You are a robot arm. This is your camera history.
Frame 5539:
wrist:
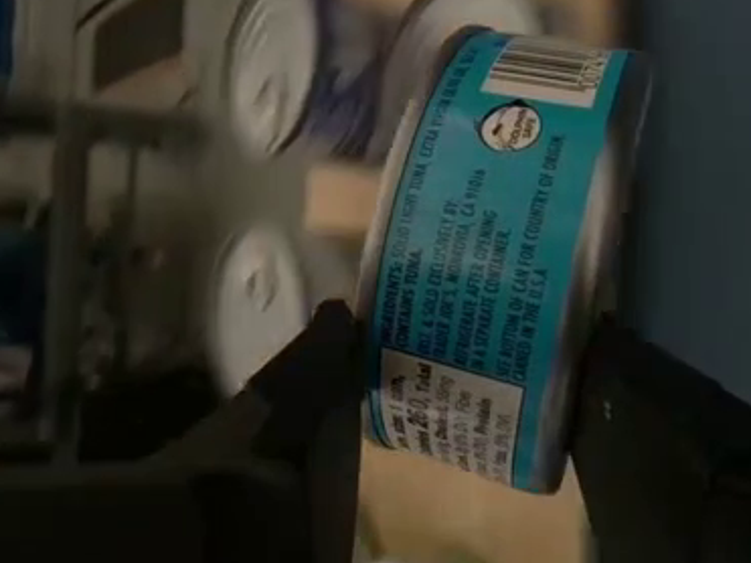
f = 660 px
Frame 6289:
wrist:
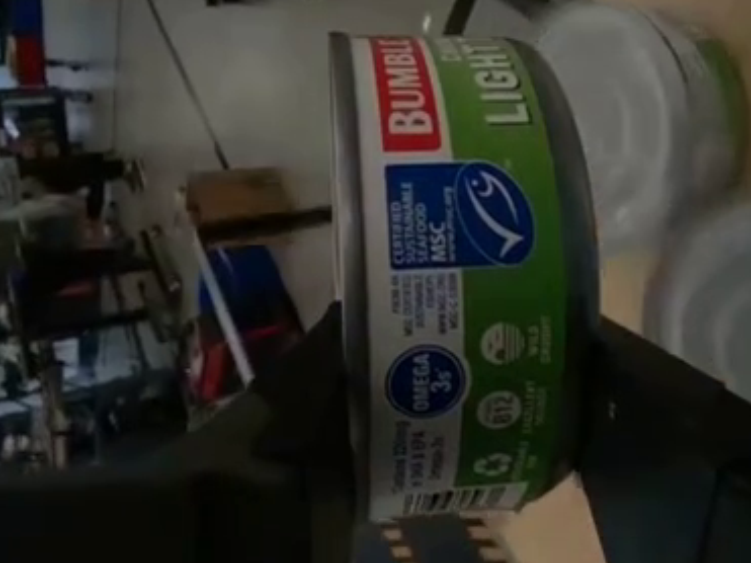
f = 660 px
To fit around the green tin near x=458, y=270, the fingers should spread 33 mm.
